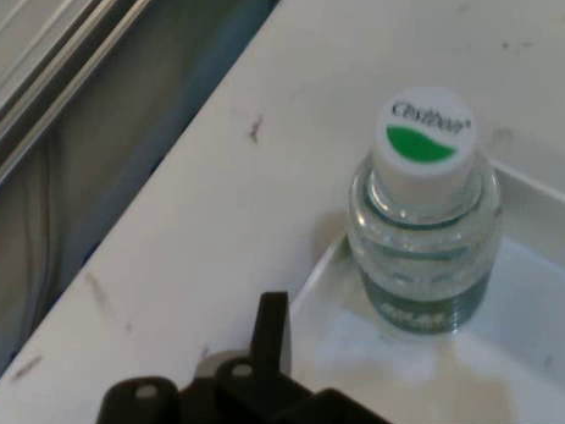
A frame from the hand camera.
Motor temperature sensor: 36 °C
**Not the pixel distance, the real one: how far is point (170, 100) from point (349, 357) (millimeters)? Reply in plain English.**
About 477 millimetres, straight-line.

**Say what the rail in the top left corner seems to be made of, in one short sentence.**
The rail seems to be made of metal.

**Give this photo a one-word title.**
Bottle

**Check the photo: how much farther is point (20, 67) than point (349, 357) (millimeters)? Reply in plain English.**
Approximately 125 millimetres.

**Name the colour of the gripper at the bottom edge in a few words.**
Black.

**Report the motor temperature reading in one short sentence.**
The motor temperature is 36 °C.

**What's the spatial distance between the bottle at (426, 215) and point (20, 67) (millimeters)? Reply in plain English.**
The distance is about 365 millimetres.

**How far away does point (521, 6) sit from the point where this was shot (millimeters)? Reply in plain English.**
Depth: 447 millimetres.

